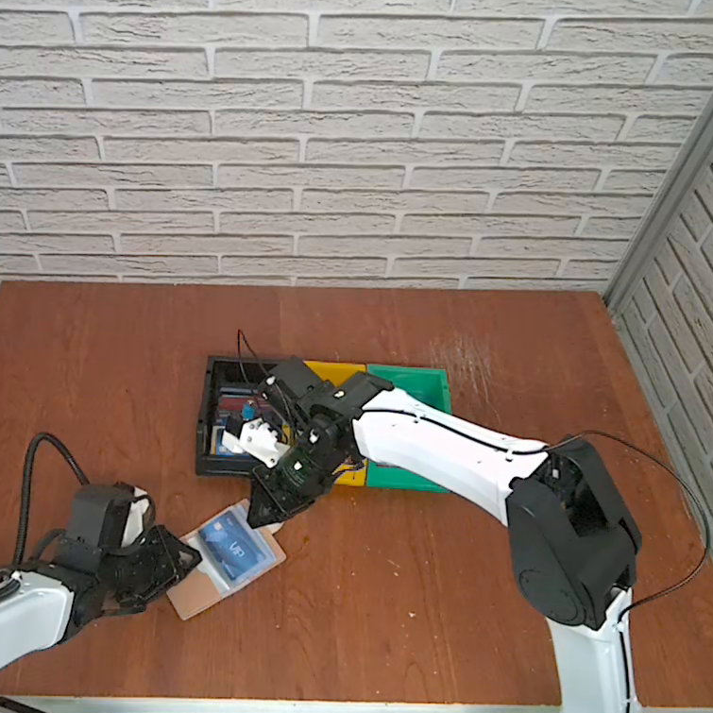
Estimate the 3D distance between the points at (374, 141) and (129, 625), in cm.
78.3
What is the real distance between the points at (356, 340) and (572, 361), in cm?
36.9
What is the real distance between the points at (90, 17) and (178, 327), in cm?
50.2
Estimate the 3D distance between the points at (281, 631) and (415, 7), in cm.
82.4
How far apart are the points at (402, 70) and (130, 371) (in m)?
0.62
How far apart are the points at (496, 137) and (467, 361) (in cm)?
36.1
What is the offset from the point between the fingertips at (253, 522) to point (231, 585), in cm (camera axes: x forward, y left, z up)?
1.1, 2.8, -8.4
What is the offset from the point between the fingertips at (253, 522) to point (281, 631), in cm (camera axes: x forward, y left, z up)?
-1.7, -3.6, -13.3
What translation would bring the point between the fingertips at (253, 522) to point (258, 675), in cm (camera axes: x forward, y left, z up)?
-5.1, -0.6, -17.4
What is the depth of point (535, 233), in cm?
119.7
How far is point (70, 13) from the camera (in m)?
0.90
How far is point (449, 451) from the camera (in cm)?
59.5
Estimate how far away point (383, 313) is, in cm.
123.8
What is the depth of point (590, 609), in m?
0.53
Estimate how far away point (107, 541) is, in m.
0.74
